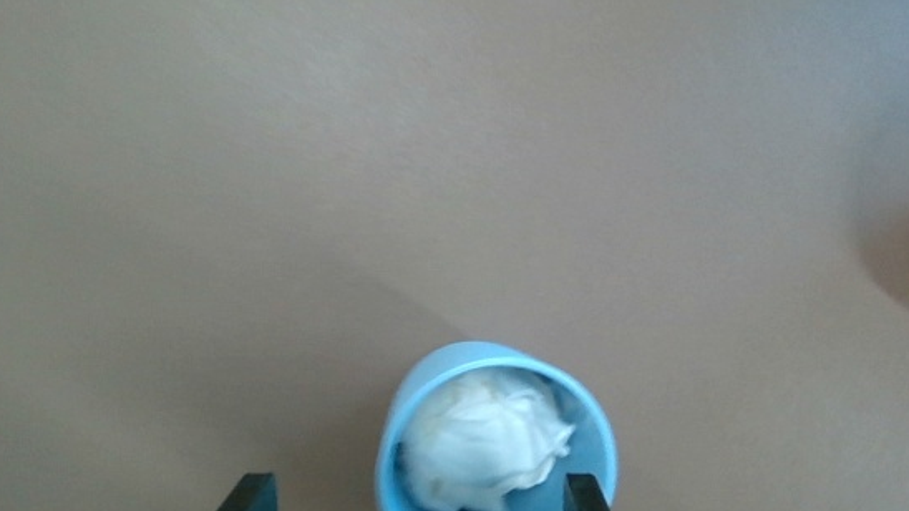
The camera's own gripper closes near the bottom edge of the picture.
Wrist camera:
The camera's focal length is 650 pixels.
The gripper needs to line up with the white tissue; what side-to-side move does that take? 20 mm to the right.
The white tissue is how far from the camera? Approximately 240 mm.
